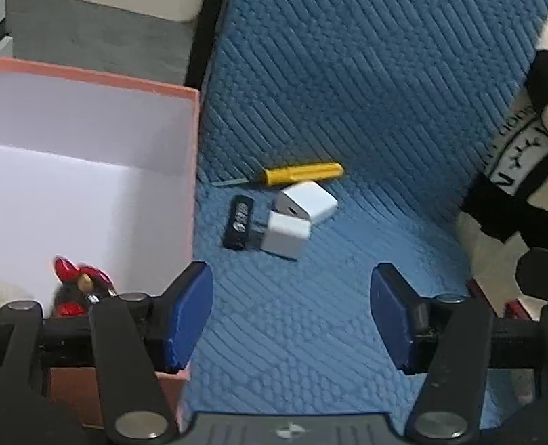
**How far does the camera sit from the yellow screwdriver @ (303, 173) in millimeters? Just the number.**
644

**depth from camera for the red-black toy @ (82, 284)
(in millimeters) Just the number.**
375

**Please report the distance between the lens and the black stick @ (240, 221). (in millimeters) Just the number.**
586

